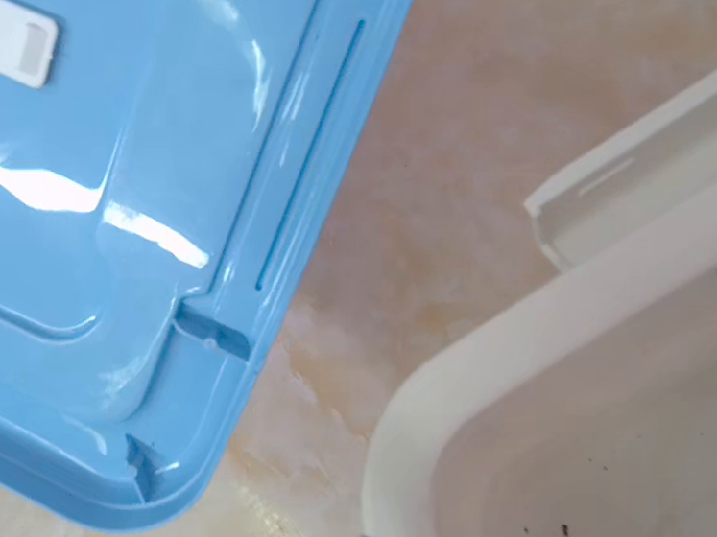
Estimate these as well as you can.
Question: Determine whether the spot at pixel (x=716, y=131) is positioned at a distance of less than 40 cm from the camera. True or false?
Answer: true

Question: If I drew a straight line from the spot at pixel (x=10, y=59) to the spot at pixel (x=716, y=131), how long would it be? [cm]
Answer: 17.4 cm

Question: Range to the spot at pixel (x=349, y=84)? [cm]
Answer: 15.2 cm

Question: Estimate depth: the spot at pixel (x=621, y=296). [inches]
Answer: 5.8 in

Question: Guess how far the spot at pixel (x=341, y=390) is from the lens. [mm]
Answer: 324 mm

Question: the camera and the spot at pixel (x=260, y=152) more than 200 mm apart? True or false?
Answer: false

